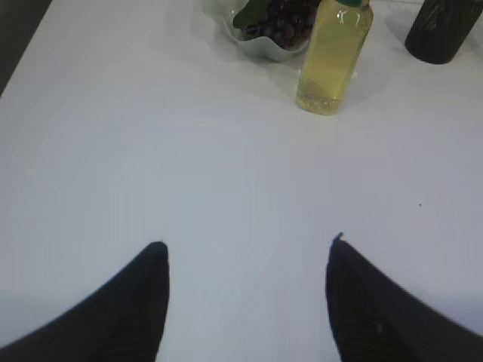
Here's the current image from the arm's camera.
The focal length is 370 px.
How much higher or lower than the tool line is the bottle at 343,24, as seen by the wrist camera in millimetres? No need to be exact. Up 73mm.
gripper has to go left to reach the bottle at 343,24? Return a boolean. False
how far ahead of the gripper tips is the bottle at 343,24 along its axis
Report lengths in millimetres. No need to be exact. 321mm.
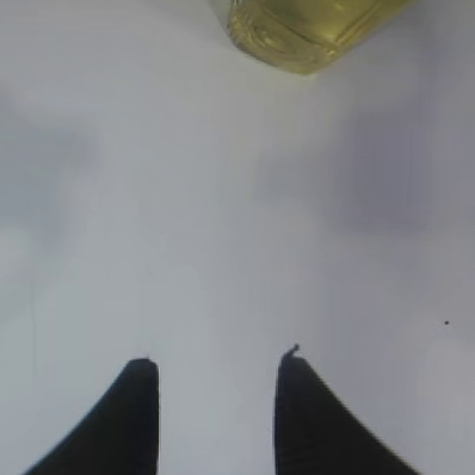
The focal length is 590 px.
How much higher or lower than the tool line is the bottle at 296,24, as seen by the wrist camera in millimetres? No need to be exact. Up 70mm.
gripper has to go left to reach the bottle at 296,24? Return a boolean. False
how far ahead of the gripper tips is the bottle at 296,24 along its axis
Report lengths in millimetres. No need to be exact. 192mm.
